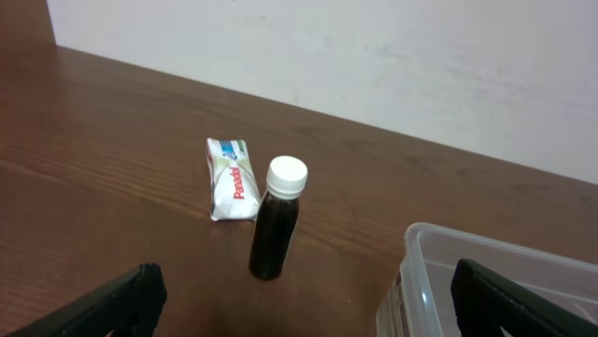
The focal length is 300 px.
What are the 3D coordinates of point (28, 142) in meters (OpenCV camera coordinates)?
(-0.321, -0.031, 0.353)

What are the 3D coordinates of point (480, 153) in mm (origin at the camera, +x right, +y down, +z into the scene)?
(358, -30, 603)

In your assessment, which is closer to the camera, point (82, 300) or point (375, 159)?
point (82, 300)

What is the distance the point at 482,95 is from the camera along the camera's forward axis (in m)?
0.542

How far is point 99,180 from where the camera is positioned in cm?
32.8

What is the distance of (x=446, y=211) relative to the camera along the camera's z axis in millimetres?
424

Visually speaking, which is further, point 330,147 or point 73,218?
point 330,147

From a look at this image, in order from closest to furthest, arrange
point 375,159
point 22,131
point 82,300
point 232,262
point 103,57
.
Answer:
point 82,300 < point 232,262 < point 22,131 < point 375,159 < point 103,57

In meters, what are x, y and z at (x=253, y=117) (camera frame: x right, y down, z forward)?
(-0.084, -0.090, 0.528)

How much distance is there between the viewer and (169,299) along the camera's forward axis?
0.240m

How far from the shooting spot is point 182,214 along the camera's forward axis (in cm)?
31.4

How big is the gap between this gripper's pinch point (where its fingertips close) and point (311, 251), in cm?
22.4

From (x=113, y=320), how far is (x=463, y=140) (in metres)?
0.642

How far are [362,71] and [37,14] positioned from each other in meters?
0.600

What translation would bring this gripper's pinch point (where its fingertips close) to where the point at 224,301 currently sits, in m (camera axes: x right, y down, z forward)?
(-0.063, 0.075, 0.154)

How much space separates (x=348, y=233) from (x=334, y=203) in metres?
0.050

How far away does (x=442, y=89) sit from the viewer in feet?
1.795

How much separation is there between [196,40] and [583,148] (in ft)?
2.484

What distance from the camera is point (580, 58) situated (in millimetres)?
492

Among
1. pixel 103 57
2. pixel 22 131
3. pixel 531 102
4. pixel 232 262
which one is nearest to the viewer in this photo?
pixel 232 262

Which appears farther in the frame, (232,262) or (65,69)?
(65,69)

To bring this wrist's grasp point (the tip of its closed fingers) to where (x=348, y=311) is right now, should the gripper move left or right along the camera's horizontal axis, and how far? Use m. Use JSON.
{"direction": "right", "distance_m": 0.042}

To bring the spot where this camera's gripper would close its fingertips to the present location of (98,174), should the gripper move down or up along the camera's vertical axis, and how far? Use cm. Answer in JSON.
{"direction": "up", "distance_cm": 2.8}

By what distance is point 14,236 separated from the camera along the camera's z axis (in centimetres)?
25.5

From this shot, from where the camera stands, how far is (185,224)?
1.003 ft

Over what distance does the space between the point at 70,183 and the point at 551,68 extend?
2.344 ft
